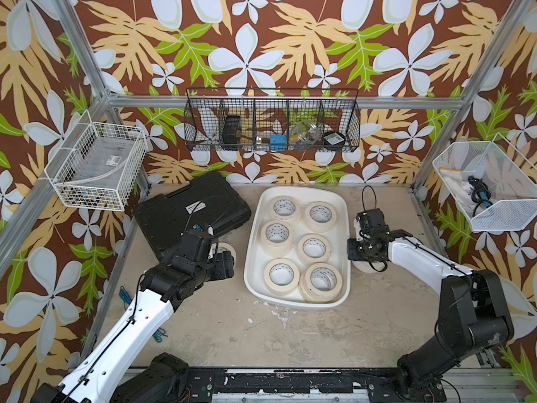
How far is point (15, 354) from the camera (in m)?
0.609
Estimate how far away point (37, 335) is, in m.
0.672
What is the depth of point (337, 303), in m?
0.816
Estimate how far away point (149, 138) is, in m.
1.100
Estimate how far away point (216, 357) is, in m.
0.806
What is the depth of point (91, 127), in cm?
83.2
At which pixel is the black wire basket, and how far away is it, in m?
(328, 120), 1.004 m
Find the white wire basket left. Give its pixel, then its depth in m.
(100, 165), 0.802 m
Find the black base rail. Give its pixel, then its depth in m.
(350, 385), 0.757 m
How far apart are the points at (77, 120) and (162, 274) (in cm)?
58.4
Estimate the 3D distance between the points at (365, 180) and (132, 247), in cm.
100.2
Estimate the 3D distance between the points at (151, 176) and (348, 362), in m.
1.039
